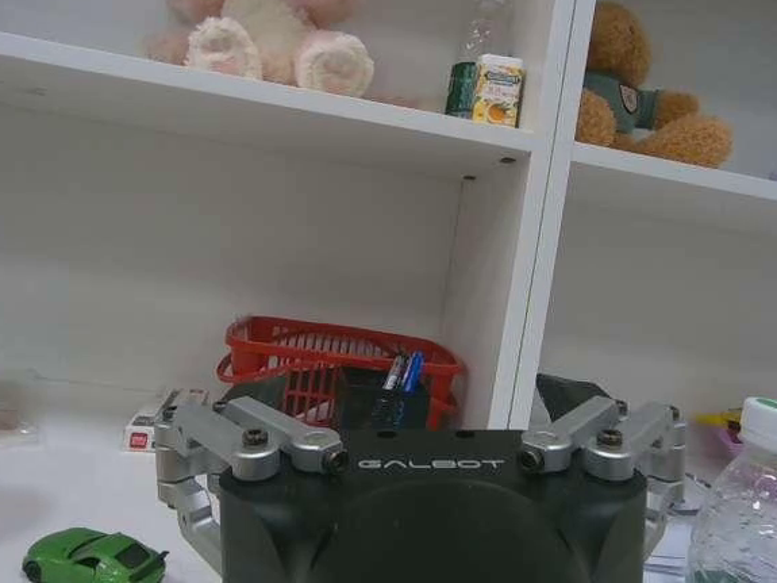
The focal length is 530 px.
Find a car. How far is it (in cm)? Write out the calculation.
Pixel: (93, 556)
Edges: (26, 555), (166, 555)
Apparent span = 166 - 26 = 140 px
Actual span ≈ 7.8 cm
Distance from the camera = focal length · actual span / apparent span = 530 · 7.8 / 140 = 29.5 cm
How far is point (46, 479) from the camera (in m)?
0.419
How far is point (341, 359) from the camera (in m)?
0.502
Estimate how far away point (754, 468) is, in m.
0.242
